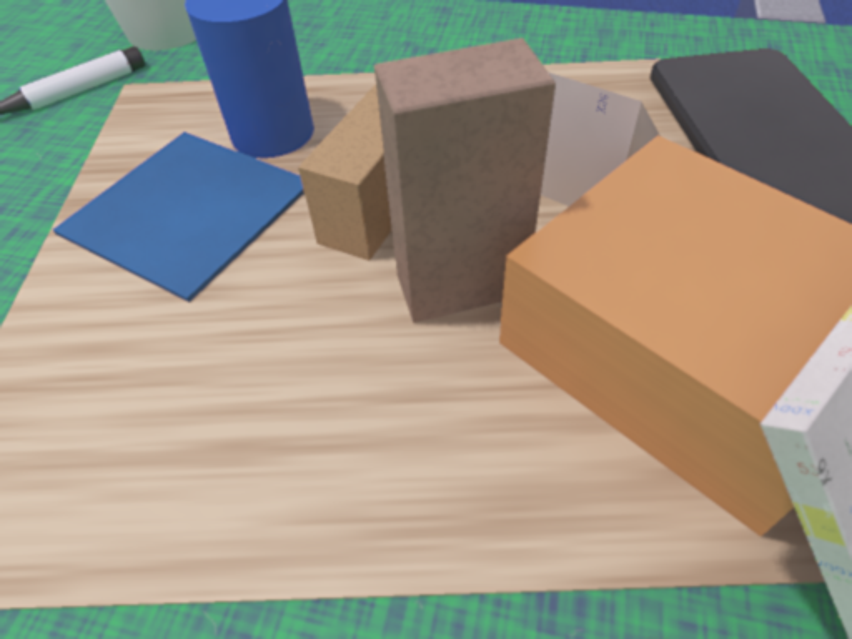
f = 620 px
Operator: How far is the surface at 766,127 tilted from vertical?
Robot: 90 degrees
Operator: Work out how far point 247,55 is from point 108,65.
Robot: 13.5cm
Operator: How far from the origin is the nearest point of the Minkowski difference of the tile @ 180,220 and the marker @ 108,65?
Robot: 7.7cm
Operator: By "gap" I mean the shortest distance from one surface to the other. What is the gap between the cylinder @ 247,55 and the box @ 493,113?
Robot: 9.9cm
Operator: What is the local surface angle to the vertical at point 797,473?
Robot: 0 degrees
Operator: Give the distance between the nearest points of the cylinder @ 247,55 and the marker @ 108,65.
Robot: 8.5cm
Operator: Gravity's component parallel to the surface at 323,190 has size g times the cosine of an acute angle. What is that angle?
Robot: 0 degrees
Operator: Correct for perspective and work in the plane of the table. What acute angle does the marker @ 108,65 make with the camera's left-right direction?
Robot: 39 degrees
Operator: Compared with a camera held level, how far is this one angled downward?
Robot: 52 degrees
